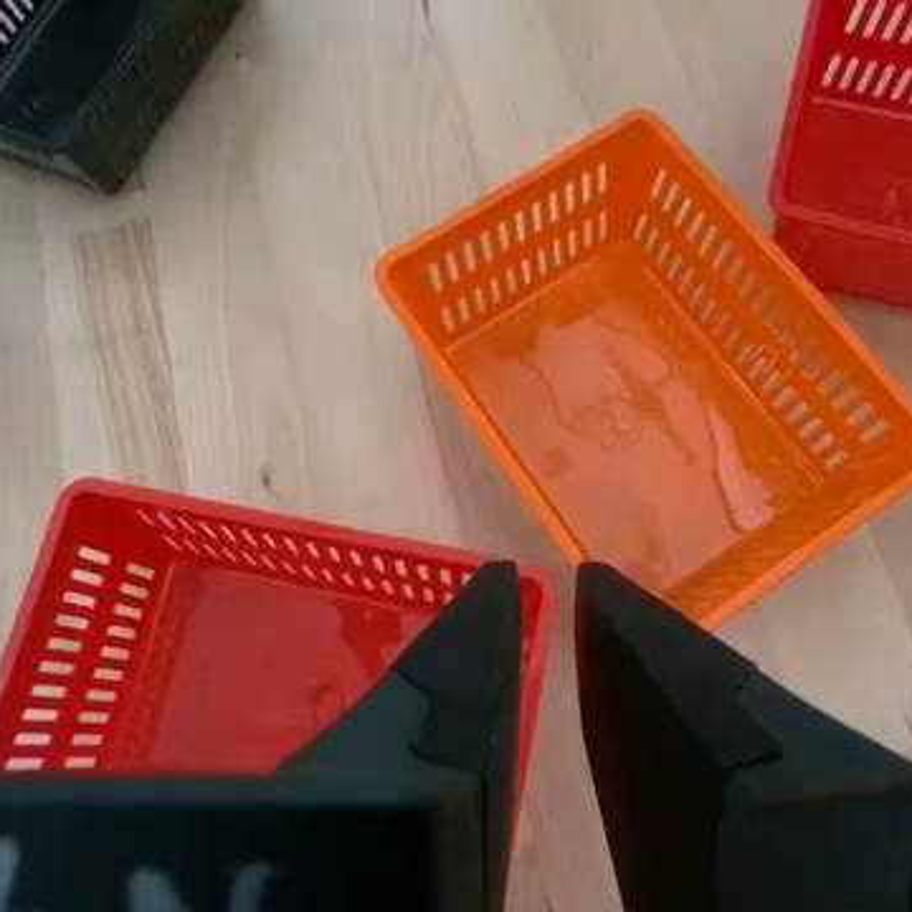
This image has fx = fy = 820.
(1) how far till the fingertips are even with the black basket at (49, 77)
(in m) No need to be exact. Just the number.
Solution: 0.31
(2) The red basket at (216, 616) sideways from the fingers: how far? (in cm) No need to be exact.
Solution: left: 10
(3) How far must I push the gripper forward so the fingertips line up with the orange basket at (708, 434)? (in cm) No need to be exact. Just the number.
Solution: 19
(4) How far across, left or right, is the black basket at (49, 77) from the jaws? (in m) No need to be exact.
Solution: left: 0.21
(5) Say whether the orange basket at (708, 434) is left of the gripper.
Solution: no
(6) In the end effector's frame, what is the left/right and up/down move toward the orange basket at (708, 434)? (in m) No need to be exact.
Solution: right: 0.07 and down: 0.04
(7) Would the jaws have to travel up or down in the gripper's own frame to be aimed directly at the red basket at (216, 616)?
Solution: down
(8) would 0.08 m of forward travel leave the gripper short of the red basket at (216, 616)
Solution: yes
